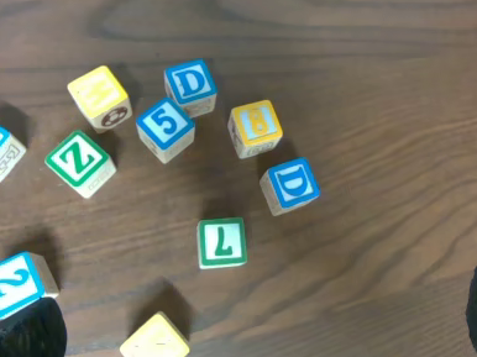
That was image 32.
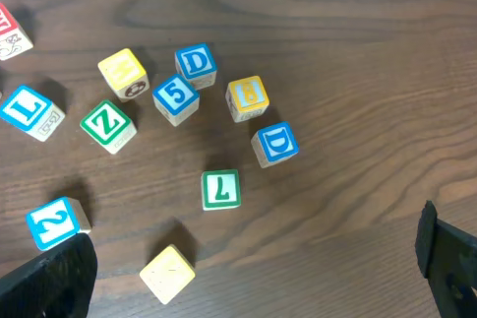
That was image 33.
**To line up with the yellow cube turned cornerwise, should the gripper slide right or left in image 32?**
left

